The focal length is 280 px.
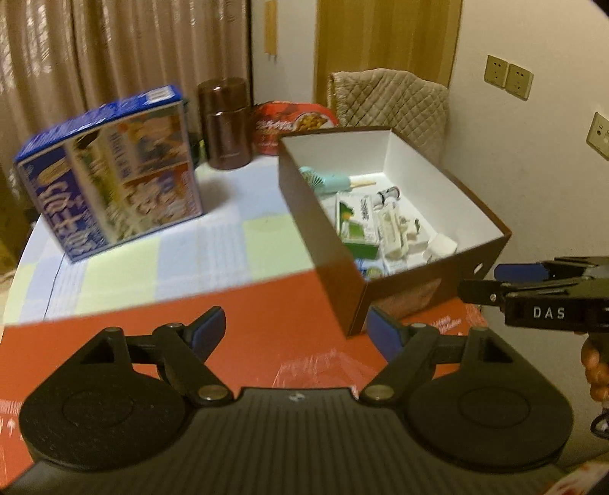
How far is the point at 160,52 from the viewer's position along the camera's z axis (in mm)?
1017

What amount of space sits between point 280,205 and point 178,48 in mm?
1159

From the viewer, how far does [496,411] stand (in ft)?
0.143

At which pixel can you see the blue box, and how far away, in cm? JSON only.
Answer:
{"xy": [114, 171], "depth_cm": 34.9}

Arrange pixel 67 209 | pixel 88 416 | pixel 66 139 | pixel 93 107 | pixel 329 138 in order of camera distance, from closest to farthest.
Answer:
pixel 88 416, pixel 66 139, pixel 67 209, pixel 329 138, pixel 93 107

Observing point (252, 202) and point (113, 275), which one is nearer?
point (113, 275)

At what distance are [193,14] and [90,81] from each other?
580 millimetres

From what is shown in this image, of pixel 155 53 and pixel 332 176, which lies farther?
pixel 155 53

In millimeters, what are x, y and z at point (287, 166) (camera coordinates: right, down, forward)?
(-14, -121, 447)

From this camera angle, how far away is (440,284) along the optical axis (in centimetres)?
31.5

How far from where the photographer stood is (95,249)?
16.09 inches

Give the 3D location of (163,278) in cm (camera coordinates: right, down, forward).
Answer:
(-20.1, 5.5, 39.3)

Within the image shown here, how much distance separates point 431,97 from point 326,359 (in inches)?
30.86

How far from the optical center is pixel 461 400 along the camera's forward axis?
0.166ft

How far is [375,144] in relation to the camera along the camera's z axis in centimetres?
54.9

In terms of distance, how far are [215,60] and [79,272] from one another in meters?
1.259

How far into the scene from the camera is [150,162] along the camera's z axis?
1.231 feet

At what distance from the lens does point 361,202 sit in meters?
0.414
